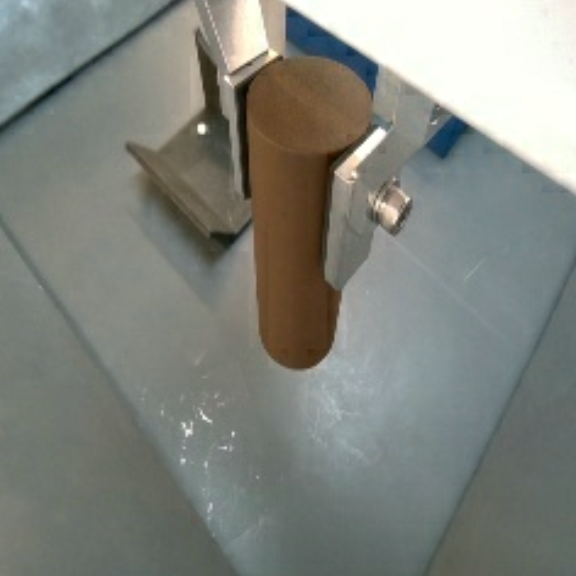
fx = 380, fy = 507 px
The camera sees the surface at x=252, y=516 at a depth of 27.8 cm.
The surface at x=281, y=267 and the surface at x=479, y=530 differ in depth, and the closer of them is the surface at x=281, y=267.
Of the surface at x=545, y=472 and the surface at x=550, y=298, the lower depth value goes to the surface at x=545, y=472.
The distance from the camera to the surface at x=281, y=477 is 28.8 cm.
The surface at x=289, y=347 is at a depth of 17.1 cm.
